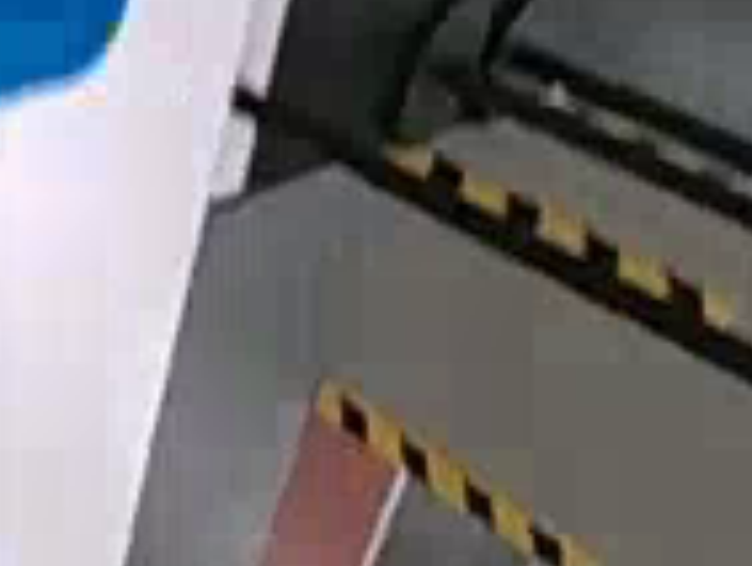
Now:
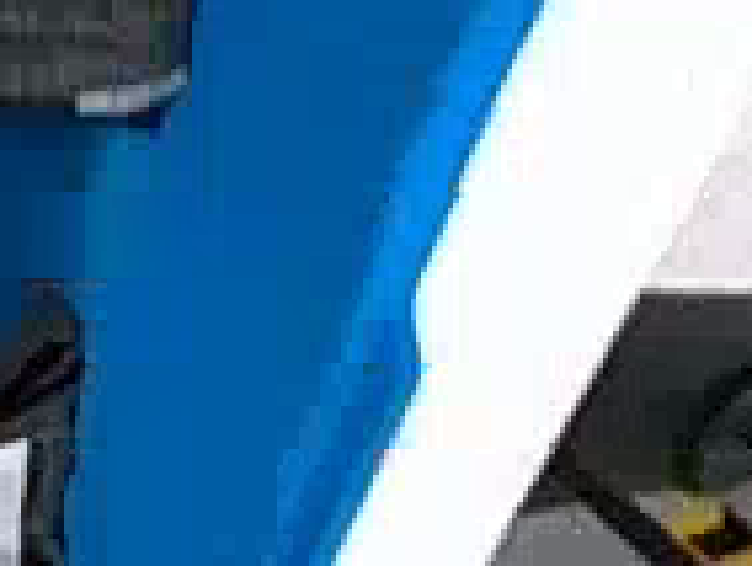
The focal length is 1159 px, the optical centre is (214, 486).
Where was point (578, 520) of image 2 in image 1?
[320, 182]
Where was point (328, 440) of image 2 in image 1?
out of view
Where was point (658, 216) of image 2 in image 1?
out of view
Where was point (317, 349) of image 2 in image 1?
out of view
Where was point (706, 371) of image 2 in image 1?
[391, 23]
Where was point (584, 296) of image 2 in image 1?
out of view
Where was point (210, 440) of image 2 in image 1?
out of view
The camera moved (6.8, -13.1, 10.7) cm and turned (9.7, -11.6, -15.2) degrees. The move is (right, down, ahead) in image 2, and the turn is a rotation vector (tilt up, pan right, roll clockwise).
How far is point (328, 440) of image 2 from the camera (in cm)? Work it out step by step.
Same point in image 1: out of view, so can't triangulate
Depth ~ 22.1 cm
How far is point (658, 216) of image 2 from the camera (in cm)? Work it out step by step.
Same point in image 1: out of view, so can't triangulate
Depth ~ 34.9 cm
